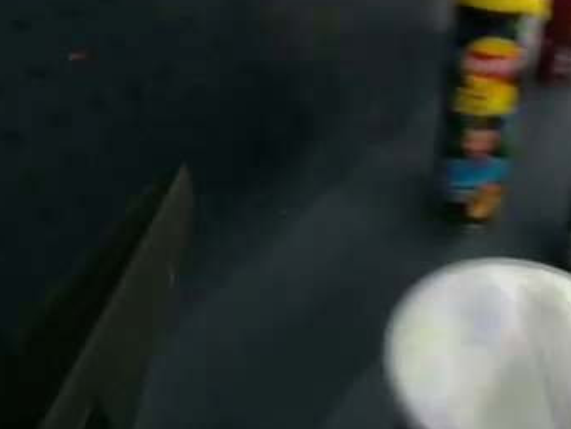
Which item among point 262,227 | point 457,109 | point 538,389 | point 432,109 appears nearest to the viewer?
point 538,389

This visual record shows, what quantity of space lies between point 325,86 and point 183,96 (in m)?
0.178

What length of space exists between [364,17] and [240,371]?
1.180 ft

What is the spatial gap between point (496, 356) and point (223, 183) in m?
0.331

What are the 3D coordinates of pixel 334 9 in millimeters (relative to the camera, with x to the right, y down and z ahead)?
(46, -187, 503)

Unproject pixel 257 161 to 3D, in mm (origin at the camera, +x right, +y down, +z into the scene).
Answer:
(-22, -43, 472)

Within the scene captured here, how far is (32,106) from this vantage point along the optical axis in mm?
311

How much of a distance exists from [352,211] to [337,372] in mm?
198

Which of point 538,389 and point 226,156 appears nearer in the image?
point 538,389

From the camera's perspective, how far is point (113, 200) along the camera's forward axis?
0.367m

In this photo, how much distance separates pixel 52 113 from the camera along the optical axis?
32.1cm

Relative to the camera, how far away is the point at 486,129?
431 millimetres

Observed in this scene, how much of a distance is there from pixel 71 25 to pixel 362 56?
32.1 cm

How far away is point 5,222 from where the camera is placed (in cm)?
31.8

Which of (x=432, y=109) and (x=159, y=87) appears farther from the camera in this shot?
(x=432, y=109)

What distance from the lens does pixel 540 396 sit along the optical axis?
13.0 cm

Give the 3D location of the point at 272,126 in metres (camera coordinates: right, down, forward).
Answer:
(-0.009, -0.074, 0.477)

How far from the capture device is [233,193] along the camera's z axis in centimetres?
45.9

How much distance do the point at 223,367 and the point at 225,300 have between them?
0.070m

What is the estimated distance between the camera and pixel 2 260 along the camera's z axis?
32.2 cm

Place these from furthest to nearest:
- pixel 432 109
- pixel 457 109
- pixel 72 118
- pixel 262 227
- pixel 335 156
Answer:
pixel 432 109 → pixel 335 156 → pixel 262 227 → pixel 457 109 → pixel 72 118

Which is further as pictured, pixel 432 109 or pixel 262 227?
pixel 432 109

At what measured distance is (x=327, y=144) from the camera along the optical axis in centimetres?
55.5
